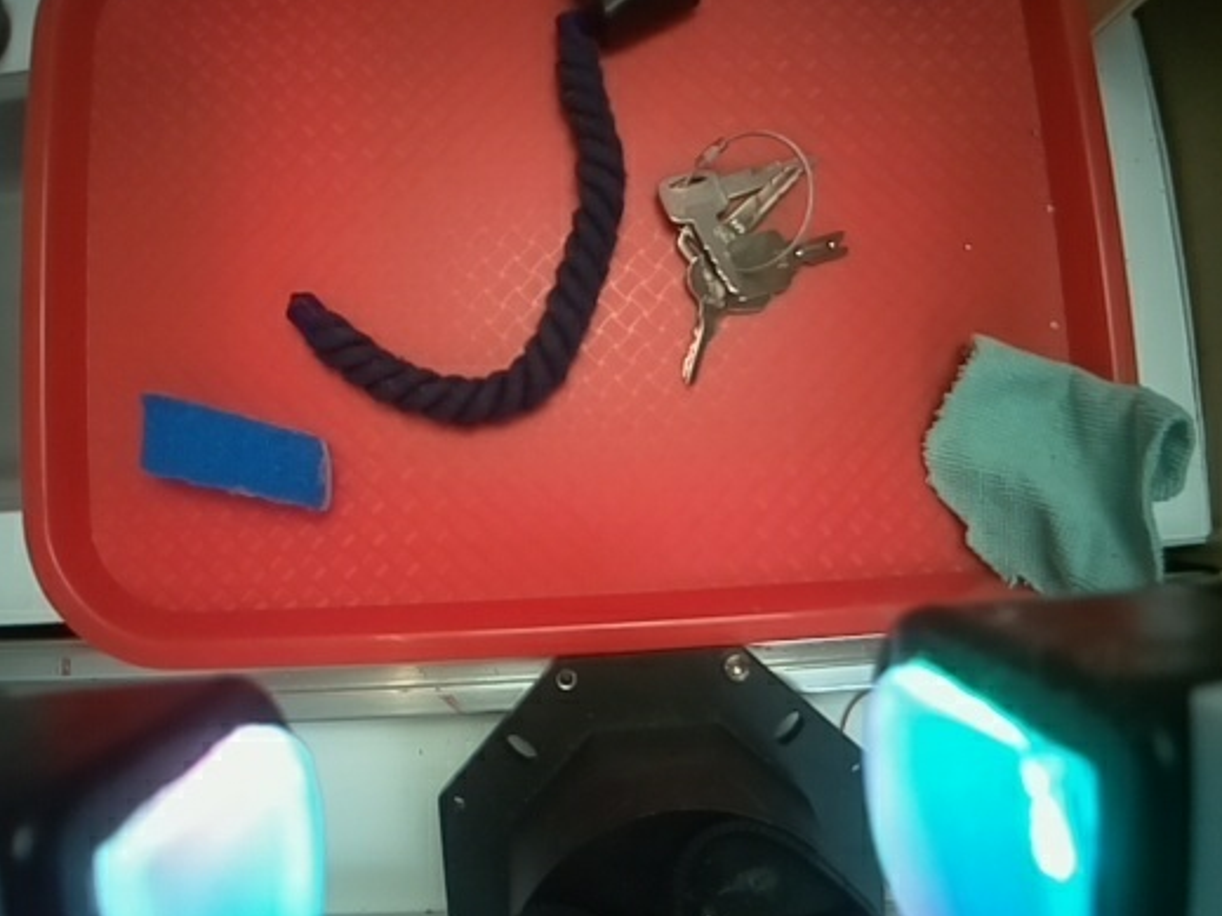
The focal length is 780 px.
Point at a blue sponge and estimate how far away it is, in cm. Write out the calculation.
Location: (236, 455)
Edges: (141, 432), (331, 477)
Size in pixels = sqrt((331 - 141)**2 + (477 - 432)**2) = 195 px
True size ~ 7.2 cm
Distance = focal length * true size / size in pixels = 780 * 7.2 / 195 = 28.8 cm
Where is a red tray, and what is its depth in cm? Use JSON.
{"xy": [309, 156], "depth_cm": 30.2}
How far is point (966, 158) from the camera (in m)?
0.306
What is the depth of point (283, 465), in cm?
28.1
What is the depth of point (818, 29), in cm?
30.8
